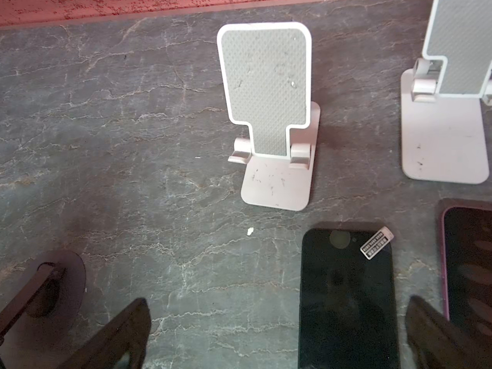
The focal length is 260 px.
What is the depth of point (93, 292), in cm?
25.3
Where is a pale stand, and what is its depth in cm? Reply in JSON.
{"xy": [263, 51], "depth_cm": 17.7}
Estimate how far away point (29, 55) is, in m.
0.420
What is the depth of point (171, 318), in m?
0.230
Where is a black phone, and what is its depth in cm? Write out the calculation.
Pixel: (348, 345)
Edges: (299, 316), (396, 316)
Apparent span = 396 - 299 = 97 px
Physical span ≈ 7.2 cm
Distance from the camera = focal length · physical span / apparent span = 260 · 7.2 / 97 = 19.3 cm
